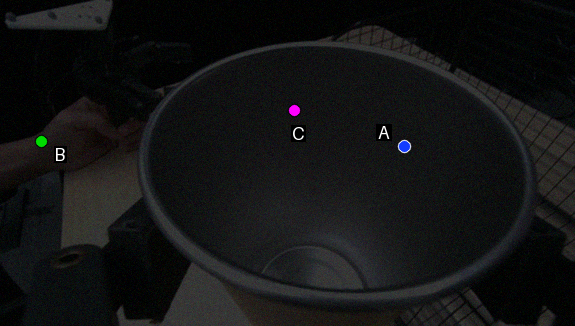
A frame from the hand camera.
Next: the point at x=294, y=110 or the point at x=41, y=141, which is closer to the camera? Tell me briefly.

The point at x=294, y=110.

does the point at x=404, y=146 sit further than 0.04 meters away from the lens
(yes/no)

Yes.

